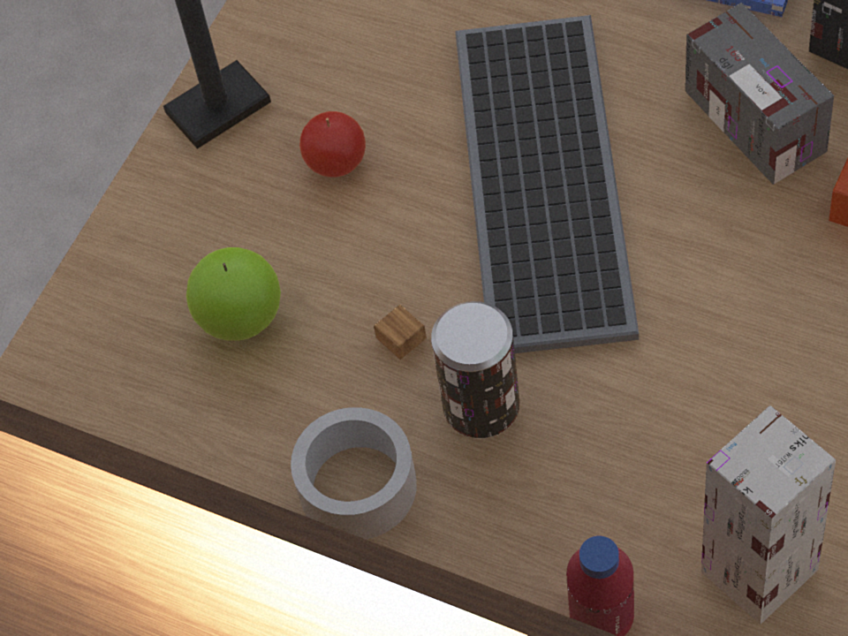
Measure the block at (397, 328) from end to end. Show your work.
Actual size ≈ 3.7 cm
Edge pixels: (386, 315), (414, 348)
Apparent size = √((414 − 386)² + (348 − 315)²) = 43 px
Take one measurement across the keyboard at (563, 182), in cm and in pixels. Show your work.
Actual size ≈ 12.9 cm
Edge pixels: (473, 193), (615, 177)
Apparent size = √((615 − 473)² + (193 − 177)²) = 143 px
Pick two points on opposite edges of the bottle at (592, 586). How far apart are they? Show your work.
Actual size ≈ 5.1 cm
Edge pixels: (567, 586), (633, 586)
Apparent size = 633 − 567 = 66 px
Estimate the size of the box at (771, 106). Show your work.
Actual size ≈ 15.9 cm
Edge pixels: (697, 27), (818, 156)
Apparent size = √((818 − 697)² + (156 − 27)²) = 177 px
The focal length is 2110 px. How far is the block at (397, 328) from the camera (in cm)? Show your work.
Distance from the camera = focal length × actual size / apparent size = 2110 × 3.7 / 43 = 181.6 cm
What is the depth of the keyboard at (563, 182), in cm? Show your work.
Distance from the camera = focal length × actual size / apparent size = 2110 × 12.9 / 143 = 190.3 cm
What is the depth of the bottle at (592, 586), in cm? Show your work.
Distance from the camera = focal length × actual size / apparent size = 2110 × 5.1 / 66 = 163.0 cm
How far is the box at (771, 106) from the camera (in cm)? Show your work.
Distance from the camera = focal length × actual size / apparent size = 2110 × 15.9 / 177 = 189.5 cm
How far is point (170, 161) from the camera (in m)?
1.973
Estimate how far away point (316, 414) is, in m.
1.815
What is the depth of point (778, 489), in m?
1.526
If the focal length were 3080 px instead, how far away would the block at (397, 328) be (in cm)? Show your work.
Distance from the camera = focal length × actual size / apparent size = 3080 × 3.7 / 43 = 265.0 cm
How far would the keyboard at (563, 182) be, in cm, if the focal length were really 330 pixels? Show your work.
Distance from the camera = focal length × actual size / apparent size = 330 × 12.9 / 143 = 29.8 cm
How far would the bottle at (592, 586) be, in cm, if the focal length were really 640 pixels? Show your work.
Distance from the camera = focal length × actual size / apparent size = 640 × 5.1 / 66 = 49.5 cm
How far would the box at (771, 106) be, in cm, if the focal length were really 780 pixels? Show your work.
Distance from the camera = focal length × actual size / apparent size = 780 × 15.9 / 177 = 70.1 cm
